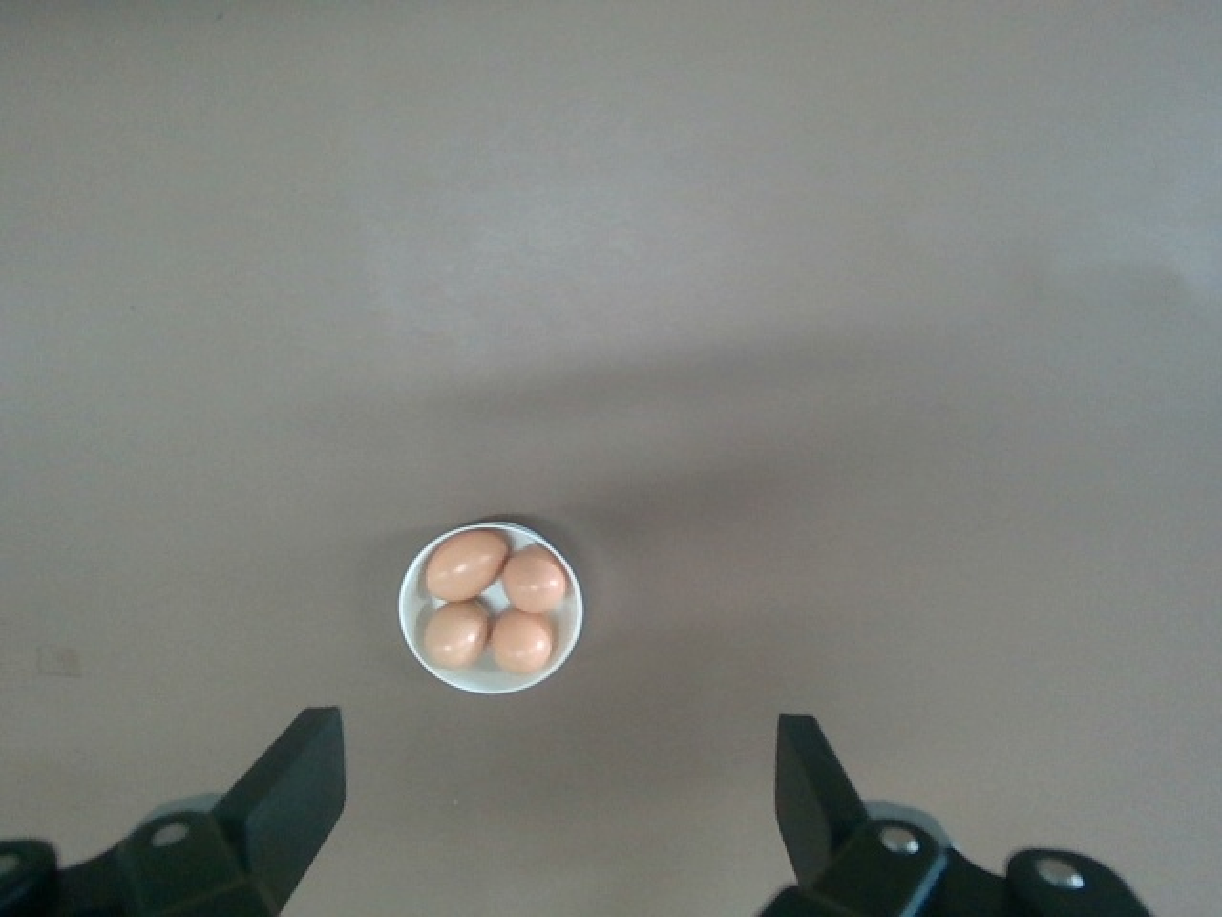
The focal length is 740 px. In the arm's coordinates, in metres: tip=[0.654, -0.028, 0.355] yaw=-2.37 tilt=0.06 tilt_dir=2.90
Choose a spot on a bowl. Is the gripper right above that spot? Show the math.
Bowl: pixel (417, 606)
Going straight down, the gripper lands at: (577, 460)
Error right in the picture ≈ -0.110 m
Error up in the picture ≈ -0.093 m
Picture right, in the arm's axes = (cos(yaw), sin(yaw)) = (cos(-2.37), sin(-2.37)) = (-0.717, -0.697)
Picture up, in the arm's axes = (-sin(yaw), cos(yaw)) = (0.697, -0.717)
Move = error right · picture right + error up · picture up = -0.110 · (-0.717, -0.697) + (-0.093) · (0.697, -0.717) = (0.014, 0.143) m
Goal = tip + move = (0.654, -0.028) + (0.014, 0.143) = (0.668, 0.115) m
Length of the move = √(0.014² + 0.143²) = 0.144 m
Lined up (within 0.02 m)? 0.144 ≥ 0.02, so no
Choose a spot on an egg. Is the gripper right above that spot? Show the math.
Egg: pixel (464, 564)
Going straight down, the gripper lands at: (577, 460)
Error right in the picture ≈ -0.075 m
Error up in the picture ≈ -0.061 m
Picture right, in the arm's axes = (cos(yaw), sin(yaw)) = (cos(-2.37), sin(-2.37)) = (-0.717, -0.697)
Picture up, in the arm's axes = (-sin(yaw), cos(yaw)) = (0.697, -0.717)
Move = error right · picture right + error up · picture up = -0.075 · (-0.717, -0.697) + (-0.061) · (0.697, -0.717) = (0.011, 0.096) m
Goal = tip + move = (0.654, -0.028) + (0.011, 0.096) = (0.665, 0.068) m
Length of the move = √(0.011² + 0.096²) = 0.097 m
Lined up (within 0.02 m)? 0.097 ≥ 0.02, so no
